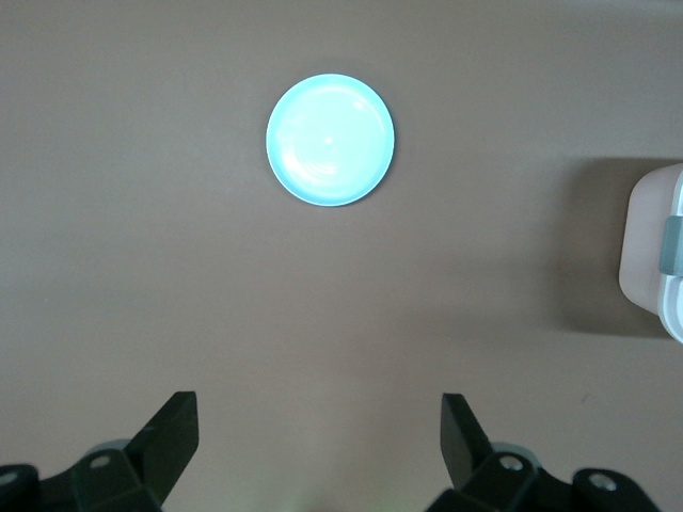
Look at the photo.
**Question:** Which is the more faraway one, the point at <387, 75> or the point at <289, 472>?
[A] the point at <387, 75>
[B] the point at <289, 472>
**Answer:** B

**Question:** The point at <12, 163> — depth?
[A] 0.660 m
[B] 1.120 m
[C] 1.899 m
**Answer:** A

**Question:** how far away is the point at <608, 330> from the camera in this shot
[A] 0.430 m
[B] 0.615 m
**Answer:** B

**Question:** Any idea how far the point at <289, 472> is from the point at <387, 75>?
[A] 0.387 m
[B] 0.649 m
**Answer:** B

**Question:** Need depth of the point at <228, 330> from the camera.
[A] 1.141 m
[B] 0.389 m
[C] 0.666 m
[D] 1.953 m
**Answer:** C

